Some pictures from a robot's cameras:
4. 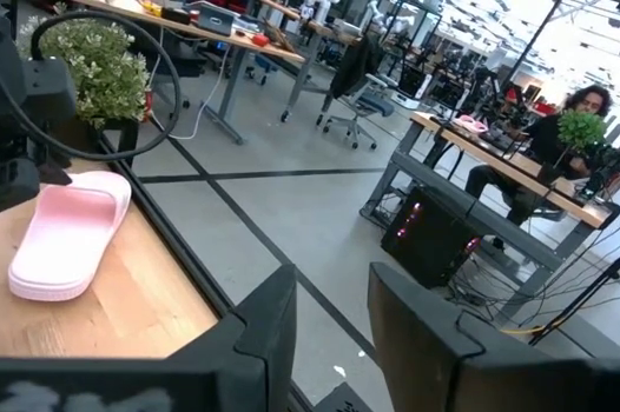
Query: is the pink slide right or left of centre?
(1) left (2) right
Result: 1
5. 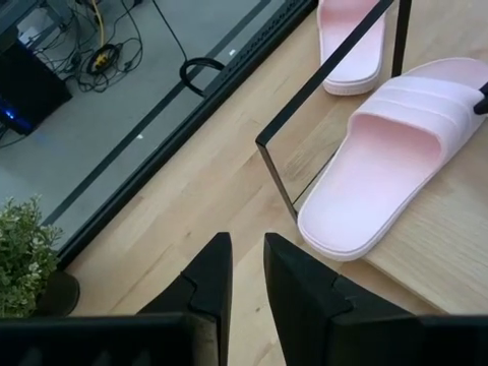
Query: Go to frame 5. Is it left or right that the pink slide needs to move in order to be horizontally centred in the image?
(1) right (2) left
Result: 2
